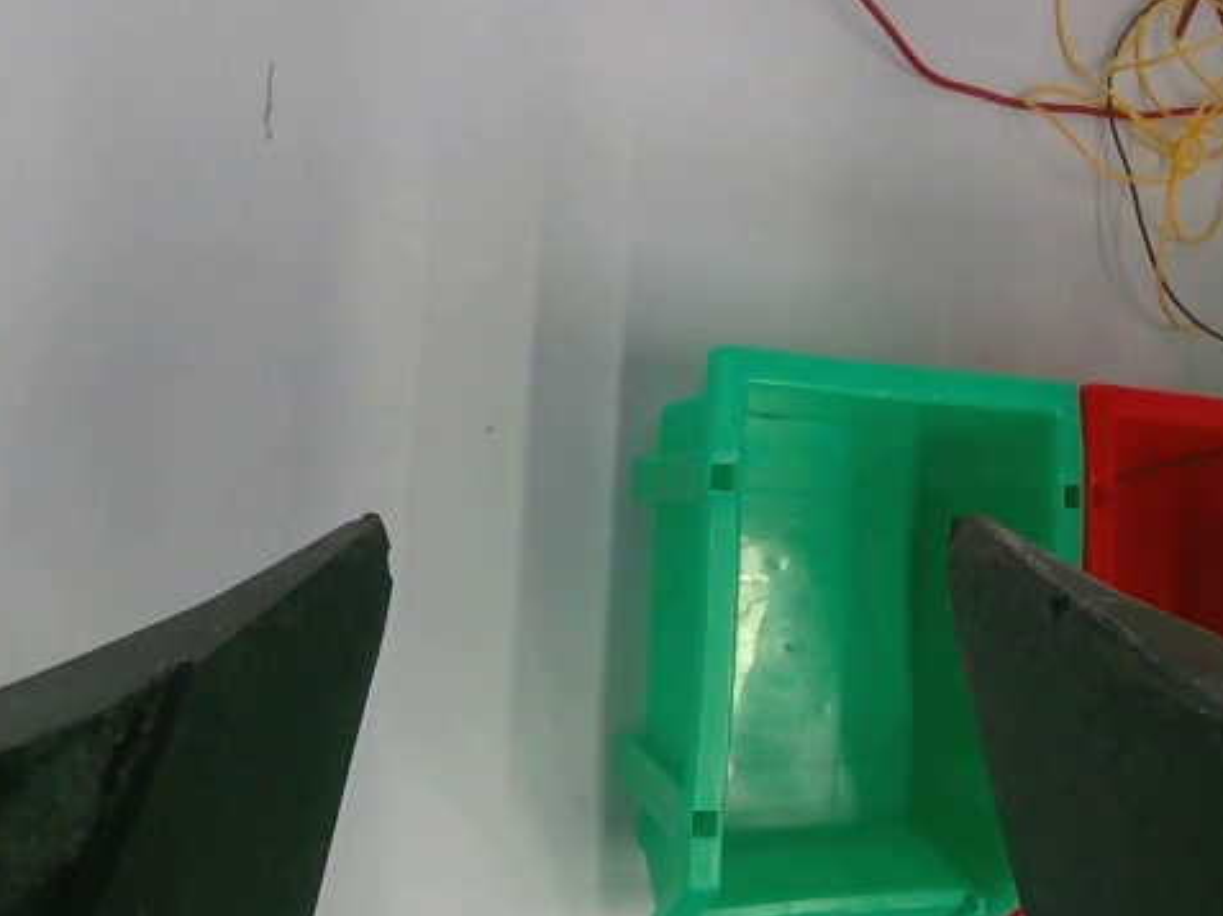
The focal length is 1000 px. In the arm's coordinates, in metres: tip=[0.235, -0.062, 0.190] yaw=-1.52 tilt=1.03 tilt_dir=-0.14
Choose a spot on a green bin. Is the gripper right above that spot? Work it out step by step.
Green bin: pixel (806, 778)
Spot straight below the gripper: (501, 531)
Error right in the image ≈ 0.106 m
Error up in the image ≈ -0.085 m
Image right, in the arm's axes = (cos(yaw), sin(yaw)) = (cos(-1.52), sin(-1.52)) = (0.051, -0.999)
Image up, in the arm's axes = (-sin(yaw), cos(yaw)) = (0.999, 0.051)
Move = error right × image right + error up × image up = 0.106 × (0.051, -0.999) + (-0.085) × (0.999, 0.051) = (-0.080, -0.110) m
Target = tip + move = (0.235, -0.062) + (-0.080, -0.110) = (0.155, -0.172) m
Length of the move = √((-0.080)² + (-0.110)²) = 0.136 m
Lined up (within 0.02 m)? 0.136 ≥ 0.02, so no
